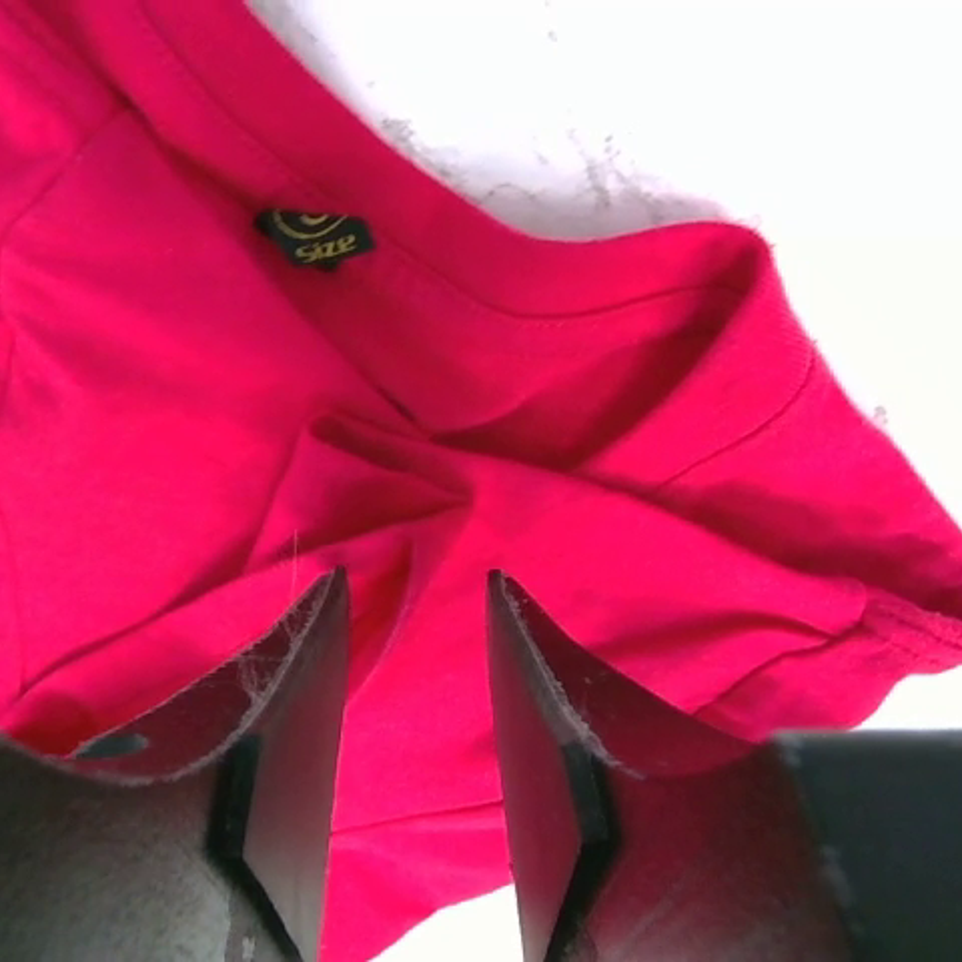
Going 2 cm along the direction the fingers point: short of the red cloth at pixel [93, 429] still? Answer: Yes.
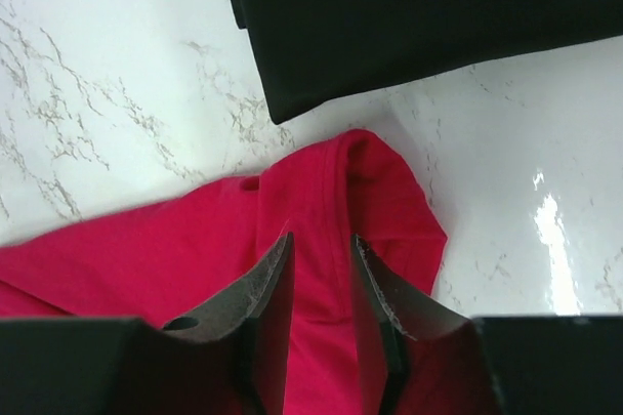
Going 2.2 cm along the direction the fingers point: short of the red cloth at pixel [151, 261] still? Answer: Yes.
